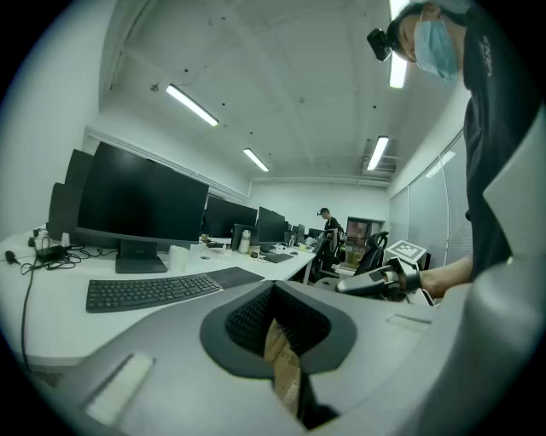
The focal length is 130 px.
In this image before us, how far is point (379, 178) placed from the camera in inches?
134.82

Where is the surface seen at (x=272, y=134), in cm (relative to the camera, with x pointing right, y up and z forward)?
(-0.1, 228.0, 321.9)

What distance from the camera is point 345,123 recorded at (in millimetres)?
2384

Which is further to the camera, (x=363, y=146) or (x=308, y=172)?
(x=308, y=172)

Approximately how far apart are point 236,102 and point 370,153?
3930 mm

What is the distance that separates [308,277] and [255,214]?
1.226m

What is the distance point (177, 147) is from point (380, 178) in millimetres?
6051

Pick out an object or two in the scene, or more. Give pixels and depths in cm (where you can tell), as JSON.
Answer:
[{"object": "keyboard", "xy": [149, 292]}, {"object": "mouse", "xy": [368, 283], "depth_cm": 15.6}]

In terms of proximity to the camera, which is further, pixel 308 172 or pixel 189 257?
pixel 308 172

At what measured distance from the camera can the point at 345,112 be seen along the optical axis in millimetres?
2093

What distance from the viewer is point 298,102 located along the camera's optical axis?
2113 mm

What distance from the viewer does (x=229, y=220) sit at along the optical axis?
1.314m

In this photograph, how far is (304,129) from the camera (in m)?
2.844

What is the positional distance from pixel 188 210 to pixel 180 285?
34.4cm

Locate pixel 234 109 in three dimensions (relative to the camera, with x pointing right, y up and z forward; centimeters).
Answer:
(-89.6, 251.4, 241.8)

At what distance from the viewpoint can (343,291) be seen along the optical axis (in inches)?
6.77

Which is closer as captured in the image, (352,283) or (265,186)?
(352,283)

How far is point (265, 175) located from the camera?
5219mm
